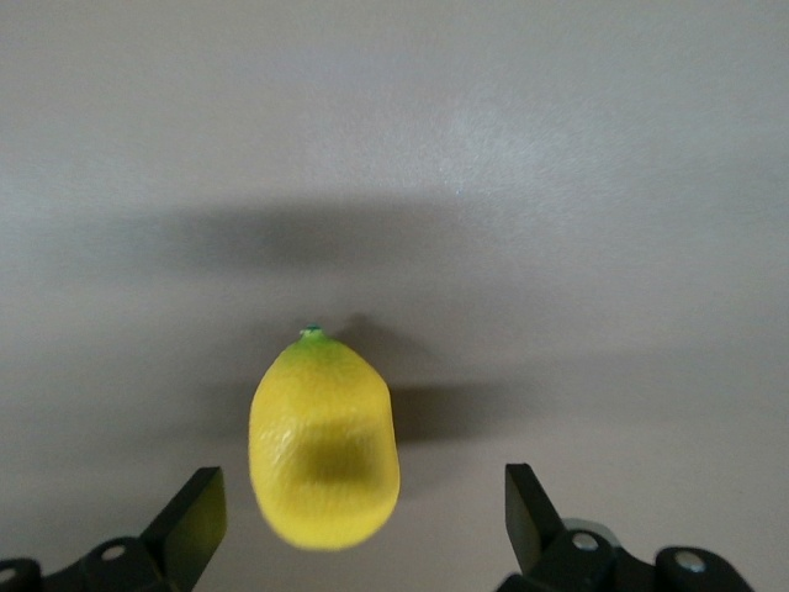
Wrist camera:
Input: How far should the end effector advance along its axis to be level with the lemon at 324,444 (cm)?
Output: 1.6 cm
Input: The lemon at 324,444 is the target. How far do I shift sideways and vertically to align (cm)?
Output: 1.6 cm to the left, 0.3 cm up
